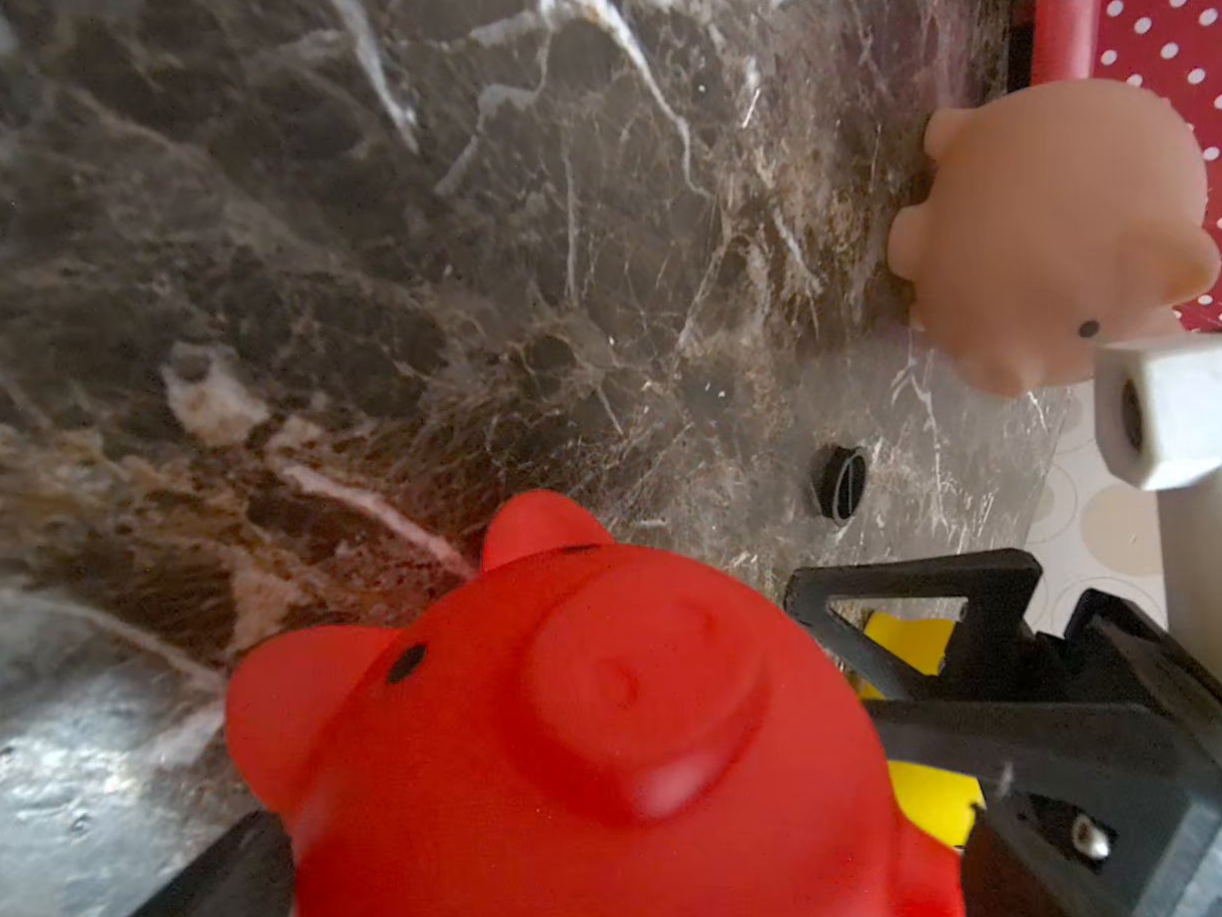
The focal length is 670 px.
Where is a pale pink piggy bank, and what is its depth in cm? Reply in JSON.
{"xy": [1055, 249], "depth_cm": 24.8}
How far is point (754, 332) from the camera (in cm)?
23.0
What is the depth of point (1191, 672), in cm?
16.8
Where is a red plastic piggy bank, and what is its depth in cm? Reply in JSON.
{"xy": [614, 862], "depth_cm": 8.7}
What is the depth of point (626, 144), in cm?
16.5
